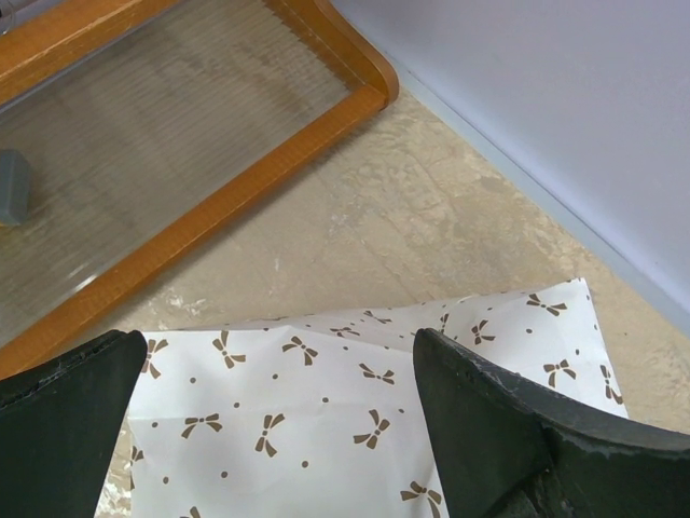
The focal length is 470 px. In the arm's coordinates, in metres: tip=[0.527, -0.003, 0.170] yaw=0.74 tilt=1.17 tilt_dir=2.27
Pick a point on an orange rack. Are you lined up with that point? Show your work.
Orange rack: pixel (190, 231)
Going straight down, the gripper lands at: (256, 378)
Error right in the picture ≈ -0.045 m
Error up in the picture ≈ 0.086 m
Picture right, in the arm's axes = (cos(yaw), sin(yaw)) = (cos(0.74), sin(0.74)) = (0.738, 0.674)
Picture up, in the arm's axes = (-sin(yaw), cos(yaw)) = (-0.674, 0.738)
Move = error right * picture right + error up * picture up = -0.045 * (0.738, 0.674) + 0.086 * (-0.674, 0.738) = (-0.091, 0.033) m
Goal = tip + move = (0.527, -0.003) + (-0.091, 0.033) = (0.436, 0.030) m
Distance to move = sqrt((-0.091)^2 + 0.033^2) = 0.097 m
Lined up (within 0.02 m)? 0.097 >= 0.02, so no
